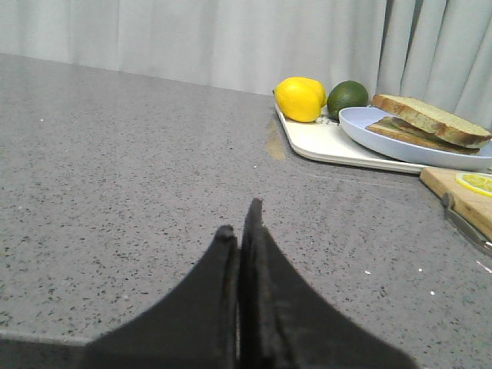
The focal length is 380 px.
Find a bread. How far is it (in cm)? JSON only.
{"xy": [385, 127], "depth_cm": 54.8}
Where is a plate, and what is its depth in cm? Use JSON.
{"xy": [361, 114], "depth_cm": 62.8}
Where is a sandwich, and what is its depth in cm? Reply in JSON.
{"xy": [423, 124], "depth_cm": 50.3}
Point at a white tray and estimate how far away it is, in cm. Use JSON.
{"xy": [320, 141], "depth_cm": 53.3}
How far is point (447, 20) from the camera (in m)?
0.746
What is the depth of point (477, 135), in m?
0.483
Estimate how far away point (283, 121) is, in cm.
56.4
